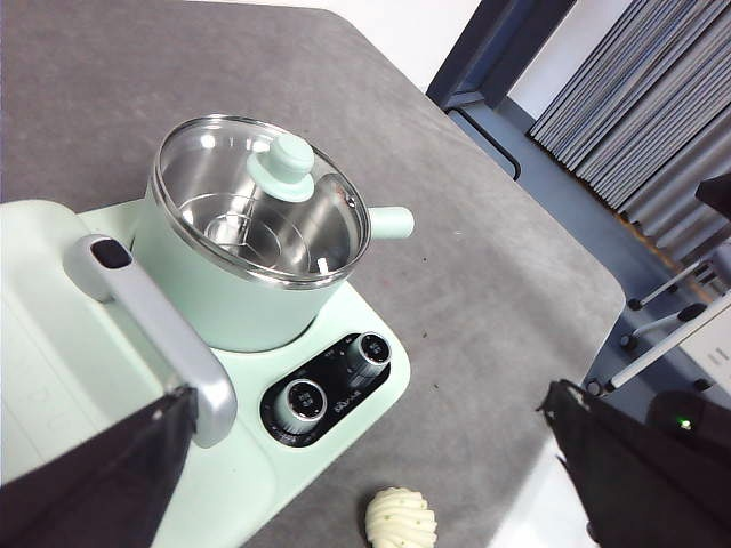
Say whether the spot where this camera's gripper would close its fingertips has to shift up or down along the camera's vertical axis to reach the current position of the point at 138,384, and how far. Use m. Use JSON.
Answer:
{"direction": "down", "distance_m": 0.033}

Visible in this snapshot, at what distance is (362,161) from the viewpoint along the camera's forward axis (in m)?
0.748

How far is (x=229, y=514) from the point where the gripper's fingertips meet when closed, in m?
0.198

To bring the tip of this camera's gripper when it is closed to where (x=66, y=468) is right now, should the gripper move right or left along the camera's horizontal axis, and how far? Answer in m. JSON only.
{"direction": "left", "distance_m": 0.051}

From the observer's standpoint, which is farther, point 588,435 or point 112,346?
point 112,346

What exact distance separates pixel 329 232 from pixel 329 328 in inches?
3.46

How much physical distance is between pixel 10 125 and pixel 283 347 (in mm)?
338

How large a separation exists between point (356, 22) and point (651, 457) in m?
1.156

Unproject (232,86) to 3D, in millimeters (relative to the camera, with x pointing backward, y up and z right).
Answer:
(-699, 253, -190)

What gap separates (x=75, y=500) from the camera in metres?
0.081

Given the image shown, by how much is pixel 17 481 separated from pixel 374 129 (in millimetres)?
788

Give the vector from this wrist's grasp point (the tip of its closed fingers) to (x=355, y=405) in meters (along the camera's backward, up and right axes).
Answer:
(-0.279, -0.072, -0.015)

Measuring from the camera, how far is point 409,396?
0.512m

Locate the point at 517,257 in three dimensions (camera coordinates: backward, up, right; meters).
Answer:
(-0.794, 0.026, 0.220)

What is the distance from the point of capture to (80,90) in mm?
551

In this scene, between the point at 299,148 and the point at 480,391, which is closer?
the point at 299,148

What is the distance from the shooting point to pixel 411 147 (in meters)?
0.849

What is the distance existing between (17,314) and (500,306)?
1.780ft

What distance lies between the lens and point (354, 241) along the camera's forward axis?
39.4 centimetres

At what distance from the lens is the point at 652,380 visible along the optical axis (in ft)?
7.588

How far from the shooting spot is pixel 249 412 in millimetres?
355

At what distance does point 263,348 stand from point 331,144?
421 mm

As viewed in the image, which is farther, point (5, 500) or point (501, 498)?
point (501, 498)

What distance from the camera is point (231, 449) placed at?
0.298 m

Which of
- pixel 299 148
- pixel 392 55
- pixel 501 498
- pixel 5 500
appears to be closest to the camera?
pixel 5 500

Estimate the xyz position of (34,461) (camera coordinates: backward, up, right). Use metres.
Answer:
(-0.250, -0.090, -0.163)

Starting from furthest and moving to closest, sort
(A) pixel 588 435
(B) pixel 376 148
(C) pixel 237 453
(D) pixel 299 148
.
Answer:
(B) pixel 376 148 → (D) pixel 299 148 → (C) pixel 237 453 → (A) pixel 588 435
